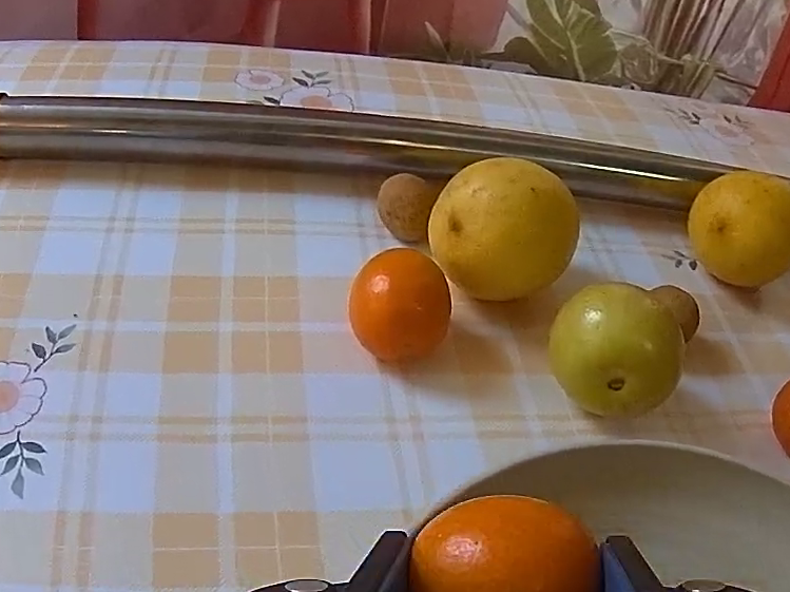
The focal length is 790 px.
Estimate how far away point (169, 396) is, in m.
0.245
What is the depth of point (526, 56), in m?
0.763
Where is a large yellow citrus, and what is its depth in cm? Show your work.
Pixel: (506, 224)
Edge pixels: (428, 229), (578, 229)
Apparent size = 578 - 428 = 150 px
Actual size ≈ 5.6 cm
Distance = focal length · actual size / apparent size = 790 · 5.6 / 150 = 29.5 cm
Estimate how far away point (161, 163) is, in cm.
32.5
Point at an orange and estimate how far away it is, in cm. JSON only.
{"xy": [506, 567], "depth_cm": 13.4}
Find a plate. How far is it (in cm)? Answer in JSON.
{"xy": [700, 515], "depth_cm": 24.9}
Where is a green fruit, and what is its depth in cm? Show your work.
Pixel: (618, 348)
Edge pixels: (548, 349), (682, 349)
Apparent size = 682 - 548 = 134 px
Actual size ≈ 4.6 cm
Distance = focal length · actual size / apparent size = 790 · 4.6 / 134 = 27.1 cm
